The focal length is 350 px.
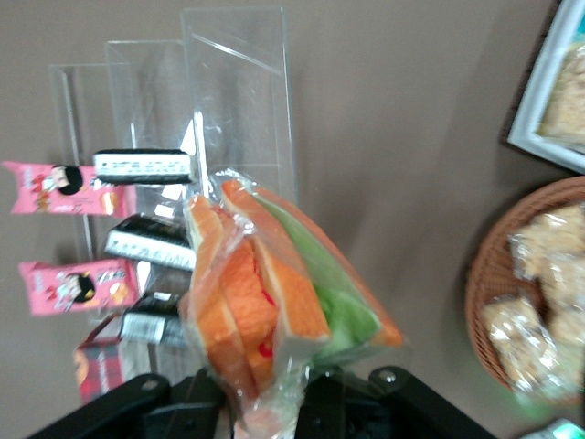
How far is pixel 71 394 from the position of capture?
0.443 m

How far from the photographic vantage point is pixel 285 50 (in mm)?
415

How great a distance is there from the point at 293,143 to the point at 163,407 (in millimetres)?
364

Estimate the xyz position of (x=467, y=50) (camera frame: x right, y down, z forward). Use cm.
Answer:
(21.3, -21.1, 43.4)

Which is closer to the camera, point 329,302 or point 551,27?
point 329,302

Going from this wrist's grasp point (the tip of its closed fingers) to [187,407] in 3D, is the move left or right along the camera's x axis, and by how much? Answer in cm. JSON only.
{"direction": "left", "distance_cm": 1.8}

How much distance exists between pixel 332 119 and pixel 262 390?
376 millimetres

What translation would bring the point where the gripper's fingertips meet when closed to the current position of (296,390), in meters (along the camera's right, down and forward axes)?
(0.010, -0.004, -0.054)

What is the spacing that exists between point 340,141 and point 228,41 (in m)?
0.176

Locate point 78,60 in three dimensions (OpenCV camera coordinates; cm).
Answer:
(-24.8, -18.1, 39.6)

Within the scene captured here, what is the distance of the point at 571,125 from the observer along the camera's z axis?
15.32 inches

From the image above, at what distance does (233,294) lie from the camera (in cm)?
10.5

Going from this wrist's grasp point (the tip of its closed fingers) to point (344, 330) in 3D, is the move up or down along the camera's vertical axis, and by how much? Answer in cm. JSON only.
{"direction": "up", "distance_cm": 2.1}

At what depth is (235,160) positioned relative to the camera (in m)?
0.424

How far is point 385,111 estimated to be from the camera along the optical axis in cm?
43.5

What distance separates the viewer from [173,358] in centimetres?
41.6

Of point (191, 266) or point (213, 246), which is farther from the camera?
point (191, 266)

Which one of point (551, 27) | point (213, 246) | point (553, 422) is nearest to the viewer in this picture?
point (213, 246)

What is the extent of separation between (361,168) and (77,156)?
1.113ft

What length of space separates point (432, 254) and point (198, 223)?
38.6cm

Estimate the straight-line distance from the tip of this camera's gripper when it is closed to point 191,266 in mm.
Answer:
160

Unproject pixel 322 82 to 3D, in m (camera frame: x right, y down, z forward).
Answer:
(0.031, -0.166, 0.424)

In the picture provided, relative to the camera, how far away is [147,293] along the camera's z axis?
334mm

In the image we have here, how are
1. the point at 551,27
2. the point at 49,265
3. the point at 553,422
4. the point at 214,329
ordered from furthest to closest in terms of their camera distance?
the point at 553,422 → the point at 551,27 → the point at 49,265 → the point at 214,329

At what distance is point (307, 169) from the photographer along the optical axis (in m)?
0.435

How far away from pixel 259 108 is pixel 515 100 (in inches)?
12.81
